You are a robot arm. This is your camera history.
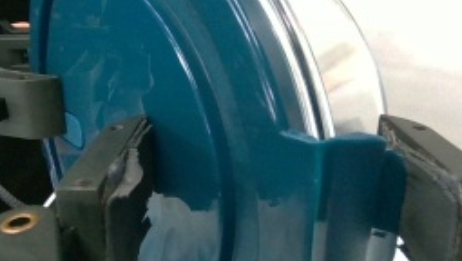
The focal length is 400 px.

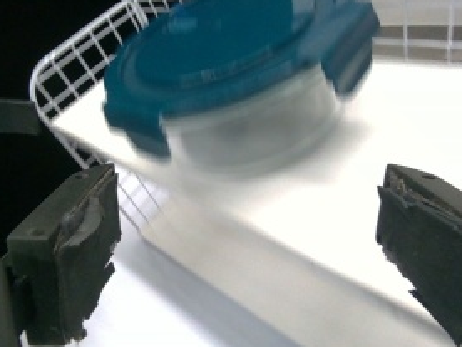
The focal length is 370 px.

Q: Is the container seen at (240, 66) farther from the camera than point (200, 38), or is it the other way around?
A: Point (200, 38).
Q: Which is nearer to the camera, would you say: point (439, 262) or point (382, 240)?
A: Point (439, 262).
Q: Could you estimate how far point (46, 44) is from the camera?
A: 106.2 centimetres.
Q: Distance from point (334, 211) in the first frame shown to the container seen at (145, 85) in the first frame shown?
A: 5.1 centimetres.
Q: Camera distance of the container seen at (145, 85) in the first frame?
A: 9.1 centimetres.
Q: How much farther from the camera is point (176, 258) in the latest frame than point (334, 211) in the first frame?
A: 36.8 centimetres.
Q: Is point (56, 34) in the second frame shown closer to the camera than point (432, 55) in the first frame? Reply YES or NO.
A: NO.
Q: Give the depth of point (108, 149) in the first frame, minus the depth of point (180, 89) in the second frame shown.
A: -10.4 centimetres.
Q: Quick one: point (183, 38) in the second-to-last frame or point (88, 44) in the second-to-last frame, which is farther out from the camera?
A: Point (88, 44) in the second-to-last frame.
